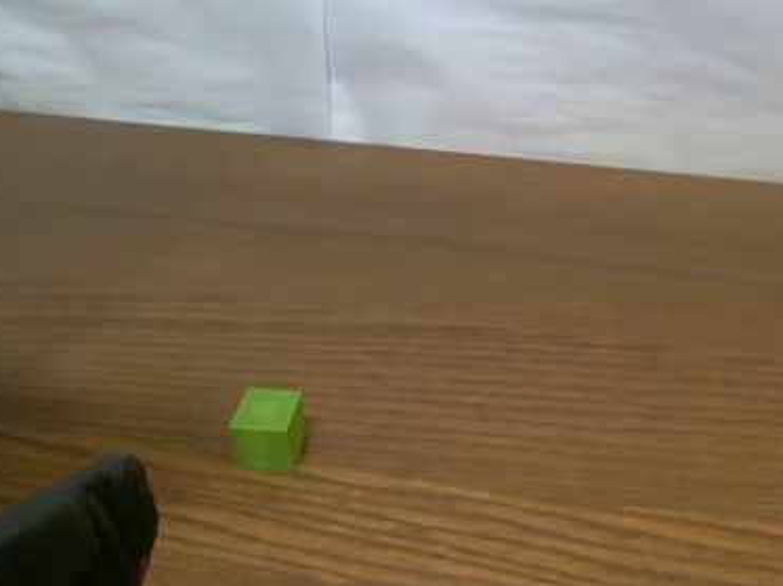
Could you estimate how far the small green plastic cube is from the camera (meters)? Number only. 0.306
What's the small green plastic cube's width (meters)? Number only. 0.032
